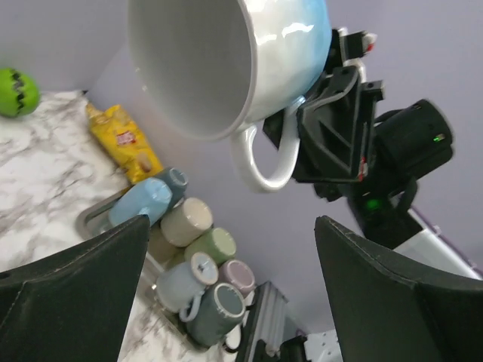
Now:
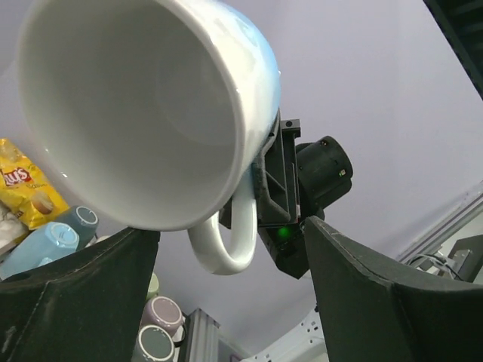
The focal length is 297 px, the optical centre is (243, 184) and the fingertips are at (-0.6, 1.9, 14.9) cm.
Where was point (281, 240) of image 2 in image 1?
[368, 210]
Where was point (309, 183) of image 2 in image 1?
[398, 150]
